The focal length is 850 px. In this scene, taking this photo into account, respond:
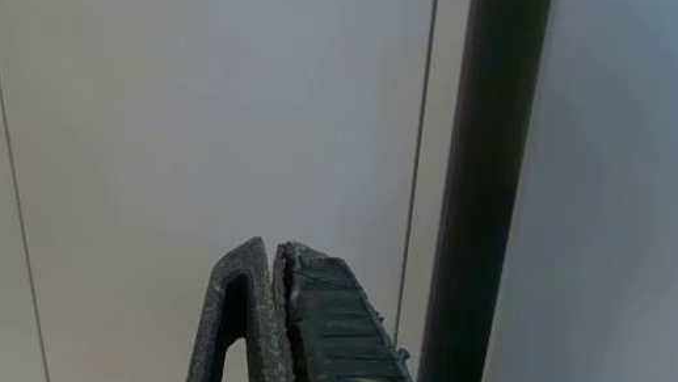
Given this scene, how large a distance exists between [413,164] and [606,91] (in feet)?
0.516

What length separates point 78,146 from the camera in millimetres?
628

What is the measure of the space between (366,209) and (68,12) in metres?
0.246

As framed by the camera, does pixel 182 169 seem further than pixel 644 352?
Yes

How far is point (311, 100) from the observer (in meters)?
0.563

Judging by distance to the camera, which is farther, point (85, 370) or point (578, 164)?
point (85, 370)

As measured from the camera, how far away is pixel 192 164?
608mm

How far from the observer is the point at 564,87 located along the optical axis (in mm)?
436

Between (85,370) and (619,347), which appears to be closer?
(619,347)

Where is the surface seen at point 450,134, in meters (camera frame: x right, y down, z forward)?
(0.067, -0.033, 0.550)

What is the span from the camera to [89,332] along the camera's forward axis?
0.708m

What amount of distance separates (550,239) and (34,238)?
42.1cm

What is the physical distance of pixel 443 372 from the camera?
2.049ft

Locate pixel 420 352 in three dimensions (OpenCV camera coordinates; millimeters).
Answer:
(58, 119, 625)

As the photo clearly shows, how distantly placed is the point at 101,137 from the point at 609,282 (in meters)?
0.362

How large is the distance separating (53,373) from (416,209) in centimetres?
38.9

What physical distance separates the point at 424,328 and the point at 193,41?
10.28 inches

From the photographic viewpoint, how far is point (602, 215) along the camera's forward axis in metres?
0.456

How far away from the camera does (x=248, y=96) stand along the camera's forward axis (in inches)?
22.54

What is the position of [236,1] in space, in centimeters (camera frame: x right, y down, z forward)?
(-6.7, -11.8, 54.8)

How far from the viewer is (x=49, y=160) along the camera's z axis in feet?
2.109
